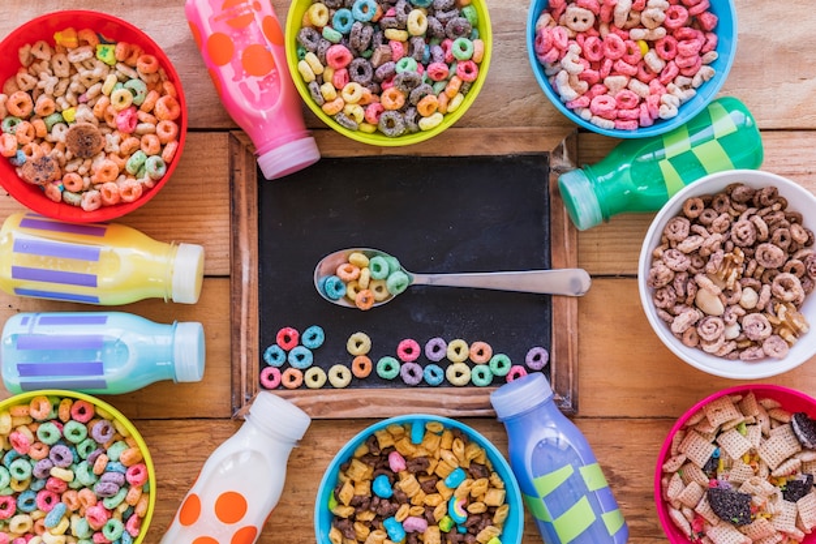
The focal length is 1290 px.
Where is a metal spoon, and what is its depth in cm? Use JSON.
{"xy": [466, 279], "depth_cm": 85.2}
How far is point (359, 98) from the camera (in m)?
0.81
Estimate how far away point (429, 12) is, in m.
0.82
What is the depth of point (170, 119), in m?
0.81
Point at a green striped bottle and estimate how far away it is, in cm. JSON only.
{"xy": [662, 165], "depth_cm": 82.6}
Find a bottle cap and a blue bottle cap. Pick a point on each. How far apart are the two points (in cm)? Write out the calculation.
Bottle cap: pixel (288, 158), depth ~ 82.6 cm
Blue bottle cap: pixel (520, 395), depth ~ 82.2 cm
Difference across the image ~ 21.1 cm
Depth difference = 82.6 - 82.2 = 0.4 cm
Distance = sqrt(difference across the image**2 + depth difference**2) = sqrt(21.1**2 + 0.4**2) = 21.1 cm
